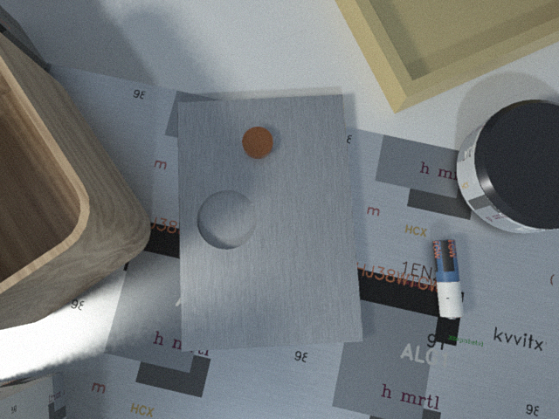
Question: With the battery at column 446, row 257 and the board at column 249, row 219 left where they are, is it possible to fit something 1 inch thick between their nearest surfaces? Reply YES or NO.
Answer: YES.

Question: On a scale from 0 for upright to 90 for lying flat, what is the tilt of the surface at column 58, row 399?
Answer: 0 deg.

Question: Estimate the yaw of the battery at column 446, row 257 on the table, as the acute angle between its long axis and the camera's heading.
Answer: 4 deg.

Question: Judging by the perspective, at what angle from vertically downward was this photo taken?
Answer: 9 deg.

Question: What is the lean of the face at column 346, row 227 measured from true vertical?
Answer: 90 deg.

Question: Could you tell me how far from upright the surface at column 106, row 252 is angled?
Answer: 0 deg.

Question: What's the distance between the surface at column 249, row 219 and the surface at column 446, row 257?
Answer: 5 inches.

